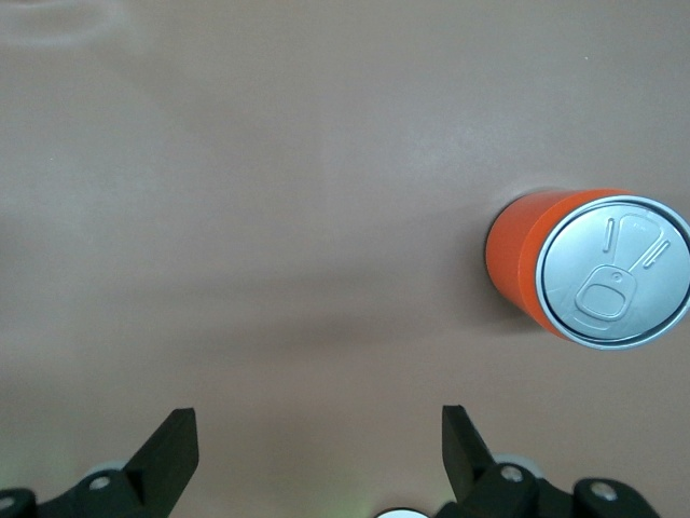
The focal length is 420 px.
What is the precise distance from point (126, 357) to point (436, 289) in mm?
554

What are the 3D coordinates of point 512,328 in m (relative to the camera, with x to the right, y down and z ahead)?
(0.259, 0.107, 0.654)

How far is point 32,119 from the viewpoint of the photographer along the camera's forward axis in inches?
27.00

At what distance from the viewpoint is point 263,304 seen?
0.694 meters

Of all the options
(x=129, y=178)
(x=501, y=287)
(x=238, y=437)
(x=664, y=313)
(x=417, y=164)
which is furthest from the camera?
(x=238, y=437)

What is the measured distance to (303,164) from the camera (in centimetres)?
64.9

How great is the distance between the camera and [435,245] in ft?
2.122

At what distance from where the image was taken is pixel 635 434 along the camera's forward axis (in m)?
0.659

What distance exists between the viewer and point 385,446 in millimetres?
711

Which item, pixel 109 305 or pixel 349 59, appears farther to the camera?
pixel 109 305

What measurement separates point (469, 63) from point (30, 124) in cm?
71.2

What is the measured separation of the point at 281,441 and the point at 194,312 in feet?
0.897

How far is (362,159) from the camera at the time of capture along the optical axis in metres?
0.638

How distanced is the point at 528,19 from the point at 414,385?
573 millimetres

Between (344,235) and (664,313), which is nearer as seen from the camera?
(664,313)

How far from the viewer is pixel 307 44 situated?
61.8 cm

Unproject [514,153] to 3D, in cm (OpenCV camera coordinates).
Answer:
(24.6, -15.8, 61.2)

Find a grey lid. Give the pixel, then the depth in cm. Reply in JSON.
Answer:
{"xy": [588, 270], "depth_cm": 44.0}
